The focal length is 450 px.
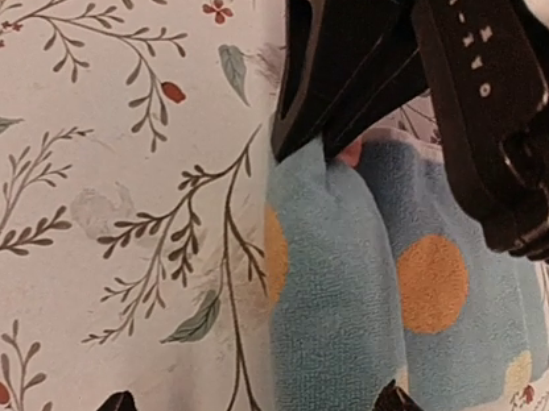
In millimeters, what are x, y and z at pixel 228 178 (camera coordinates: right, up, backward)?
(-18, 11, -179)

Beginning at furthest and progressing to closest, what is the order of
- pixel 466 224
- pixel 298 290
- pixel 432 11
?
pixel 466 224 > pixel 298 290 > pixel 432 11

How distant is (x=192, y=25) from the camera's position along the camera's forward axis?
193 millimetres

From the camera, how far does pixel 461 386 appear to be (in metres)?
0.18

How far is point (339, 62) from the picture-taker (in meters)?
0.12

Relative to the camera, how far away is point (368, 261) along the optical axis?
14.8 centimetres

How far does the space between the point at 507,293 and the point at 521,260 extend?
0.03 m

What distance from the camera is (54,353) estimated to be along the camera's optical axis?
13.2 centimetres

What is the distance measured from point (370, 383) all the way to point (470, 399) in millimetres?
88

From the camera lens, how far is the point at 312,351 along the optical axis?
134 millimetres

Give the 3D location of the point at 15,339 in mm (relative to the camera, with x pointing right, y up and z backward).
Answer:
(-85, -45, -127)

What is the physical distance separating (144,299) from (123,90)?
8.3cm

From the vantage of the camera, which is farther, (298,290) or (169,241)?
(169,241)

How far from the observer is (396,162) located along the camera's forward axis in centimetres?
19.2

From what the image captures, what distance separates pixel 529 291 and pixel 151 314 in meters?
0.19

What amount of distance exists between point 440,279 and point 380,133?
0.234 ft

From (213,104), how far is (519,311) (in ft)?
0.60

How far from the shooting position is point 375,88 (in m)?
0.13

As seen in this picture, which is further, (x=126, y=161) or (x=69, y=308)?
(x=126, y=161)

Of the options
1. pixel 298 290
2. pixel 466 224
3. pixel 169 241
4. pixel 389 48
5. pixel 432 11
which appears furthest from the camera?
pixel 466 224

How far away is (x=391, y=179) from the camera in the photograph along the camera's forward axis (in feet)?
0.62

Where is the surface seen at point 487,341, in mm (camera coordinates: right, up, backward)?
(102, -66, -192)

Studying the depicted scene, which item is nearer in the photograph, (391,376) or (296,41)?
(391,376)
